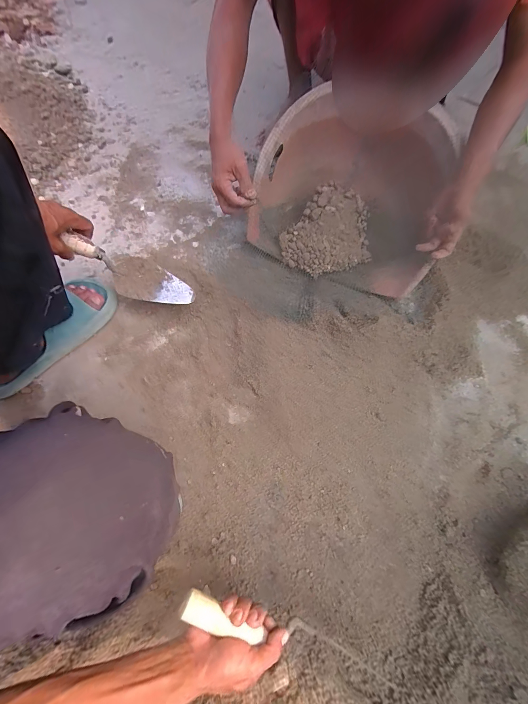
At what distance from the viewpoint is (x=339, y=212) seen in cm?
64.8

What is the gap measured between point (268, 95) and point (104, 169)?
54.9cm

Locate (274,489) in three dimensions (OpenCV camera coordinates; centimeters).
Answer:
(1.9, 24.7, 53.1)

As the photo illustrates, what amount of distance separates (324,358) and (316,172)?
46.2 cm

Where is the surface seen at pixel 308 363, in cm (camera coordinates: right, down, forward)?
(8.8, 2.2, 58.2)

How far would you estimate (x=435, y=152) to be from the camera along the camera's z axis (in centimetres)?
62.8

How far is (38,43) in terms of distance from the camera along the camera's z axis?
0.976 metres

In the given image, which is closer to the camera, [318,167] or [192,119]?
[318,167]

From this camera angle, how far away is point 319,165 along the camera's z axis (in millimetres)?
705

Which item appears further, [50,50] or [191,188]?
[50,50]

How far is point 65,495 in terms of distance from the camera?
5.66 inches

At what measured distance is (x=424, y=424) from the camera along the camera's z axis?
568 mm

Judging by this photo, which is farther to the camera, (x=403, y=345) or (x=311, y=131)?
(x=311, y=131)

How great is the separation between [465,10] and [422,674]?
104.1cm

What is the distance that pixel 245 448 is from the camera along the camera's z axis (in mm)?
549

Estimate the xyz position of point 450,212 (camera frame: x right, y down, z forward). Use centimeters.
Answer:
(34.6, -26.0, 55.0)

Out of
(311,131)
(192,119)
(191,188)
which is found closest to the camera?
(311,131)

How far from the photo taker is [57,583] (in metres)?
0.137

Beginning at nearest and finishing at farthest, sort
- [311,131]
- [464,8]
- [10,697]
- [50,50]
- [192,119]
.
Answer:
[10,697] → [464,8] → [311,131] → [192,119] → [50,50]

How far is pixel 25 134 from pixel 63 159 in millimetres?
101

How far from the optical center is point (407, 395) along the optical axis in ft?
1.913

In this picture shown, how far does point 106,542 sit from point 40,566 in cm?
2.7

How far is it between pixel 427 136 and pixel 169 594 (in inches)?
39.27
